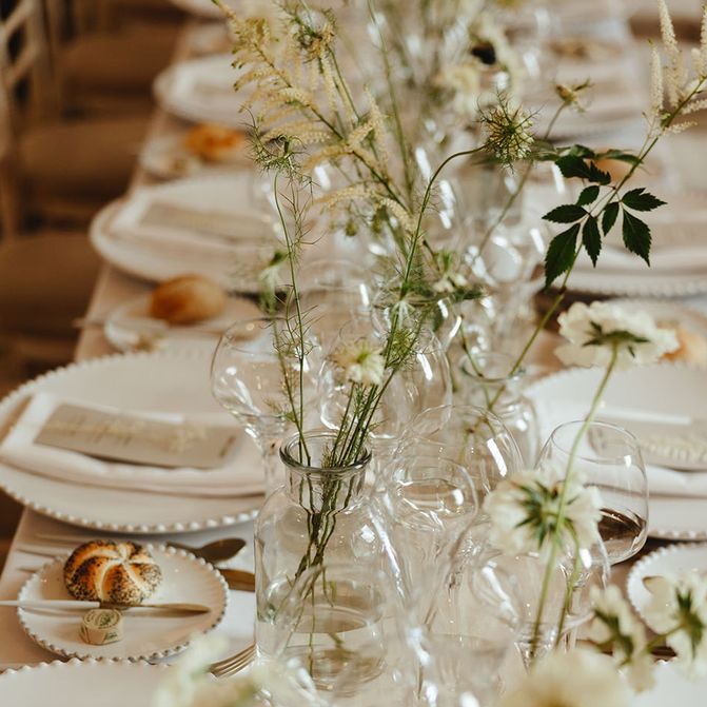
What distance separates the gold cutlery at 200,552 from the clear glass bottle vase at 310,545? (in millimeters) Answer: About 246 mm, straight-line.
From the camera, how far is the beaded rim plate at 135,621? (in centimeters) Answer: Roughly 135.5 cm from the viewpoint.
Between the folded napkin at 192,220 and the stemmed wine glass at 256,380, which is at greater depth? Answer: The folded napkin is further.
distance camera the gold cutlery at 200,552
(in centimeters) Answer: Looks like 144.2 cm.
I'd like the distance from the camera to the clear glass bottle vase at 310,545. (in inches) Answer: 48.1 in or so.
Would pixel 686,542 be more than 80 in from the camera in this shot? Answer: No
